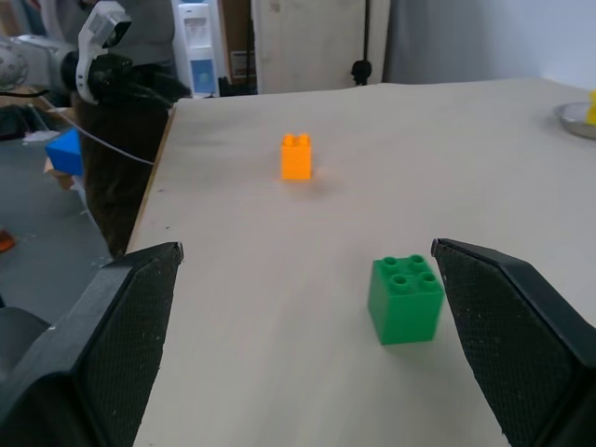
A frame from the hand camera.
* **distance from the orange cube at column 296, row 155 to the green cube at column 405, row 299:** 22 centimetres.
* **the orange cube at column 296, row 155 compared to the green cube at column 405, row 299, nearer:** The green cube.
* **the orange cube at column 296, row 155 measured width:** 3 centimetres.
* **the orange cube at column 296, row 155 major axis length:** 5 centimetres.
